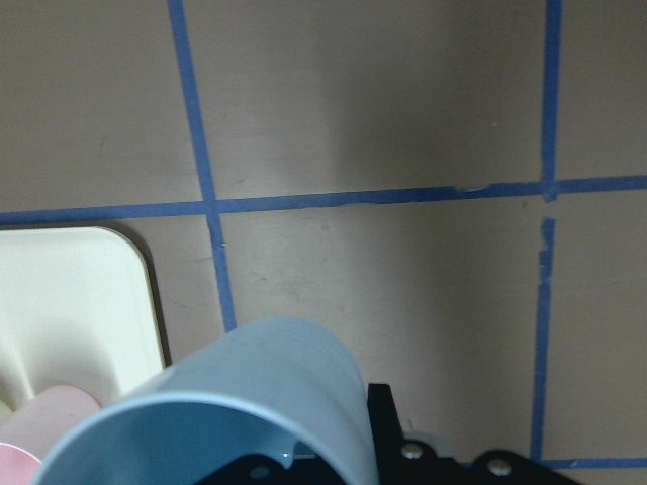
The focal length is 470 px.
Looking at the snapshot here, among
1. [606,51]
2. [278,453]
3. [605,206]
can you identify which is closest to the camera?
[278,453]

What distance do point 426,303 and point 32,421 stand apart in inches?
11.84

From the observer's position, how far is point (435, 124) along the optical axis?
31.6 centimetres

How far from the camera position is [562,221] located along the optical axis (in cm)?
33.2

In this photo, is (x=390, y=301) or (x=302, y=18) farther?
(x=390, y=301)

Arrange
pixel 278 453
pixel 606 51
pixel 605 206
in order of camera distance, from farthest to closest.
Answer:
pixel 605 206, pixel 606 51, pixel 278 453

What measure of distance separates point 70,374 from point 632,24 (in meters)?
0.482

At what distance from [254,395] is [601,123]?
0.981 ft

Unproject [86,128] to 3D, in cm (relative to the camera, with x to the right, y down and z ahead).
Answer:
(-16.9, -8.1, 33.0)

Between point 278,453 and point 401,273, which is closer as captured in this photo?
point 278,453

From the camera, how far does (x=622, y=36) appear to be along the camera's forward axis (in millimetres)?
294

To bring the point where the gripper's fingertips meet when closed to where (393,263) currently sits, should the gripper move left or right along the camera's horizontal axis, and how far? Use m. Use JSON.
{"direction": "right", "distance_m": 0.038}

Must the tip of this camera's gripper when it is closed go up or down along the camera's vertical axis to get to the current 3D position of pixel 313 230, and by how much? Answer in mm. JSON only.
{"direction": "up", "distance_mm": 67}

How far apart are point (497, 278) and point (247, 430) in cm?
22.7

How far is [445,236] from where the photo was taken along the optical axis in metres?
0.340

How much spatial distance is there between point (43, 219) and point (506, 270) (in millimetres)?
348

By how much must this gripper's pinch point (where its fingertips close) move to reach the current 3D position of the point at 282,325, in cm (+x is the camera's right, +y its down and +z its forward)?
(-3.1, -2.3, 4.0)

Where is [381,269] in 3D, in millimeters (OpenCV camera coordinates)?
(41, 19, 350)

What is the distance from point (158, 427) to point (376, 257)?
208mm

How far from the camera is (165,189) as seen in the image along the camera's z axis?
34.0cm

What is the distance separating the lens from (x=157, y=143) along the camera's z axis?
0.330m

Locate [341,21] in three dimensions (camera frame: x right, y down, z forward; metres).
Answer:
(0.009, -0.143, 0.300)

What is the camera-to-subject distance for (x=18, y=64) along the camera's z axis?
0.319 m

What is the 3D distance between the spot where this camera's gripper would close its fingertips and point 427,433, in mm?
262

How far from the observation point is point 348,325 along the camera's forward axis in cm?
36.5

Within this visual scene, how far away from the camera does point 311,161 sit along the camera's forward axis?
328 millimetres
